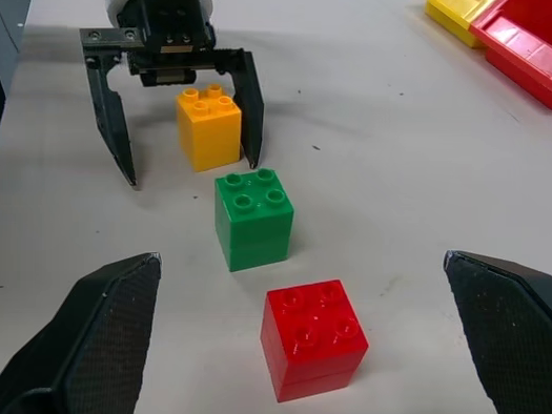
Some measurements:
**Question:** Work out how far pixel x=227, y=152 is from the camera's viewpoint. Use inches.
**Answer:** 10.1 in

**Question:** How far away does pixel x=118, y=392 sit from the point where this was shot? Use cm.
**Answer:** 7.1 cm

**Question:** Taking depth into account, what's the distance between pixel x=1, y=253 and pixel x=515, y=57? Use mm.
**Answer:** 408 mm

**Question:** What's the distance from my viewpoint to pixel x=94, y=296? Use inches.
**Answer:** 2.8 in

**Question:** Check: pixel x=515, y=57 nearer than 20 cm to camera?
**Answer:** No

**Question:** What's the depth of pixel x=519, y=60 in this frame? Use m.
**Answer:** 0.359 m

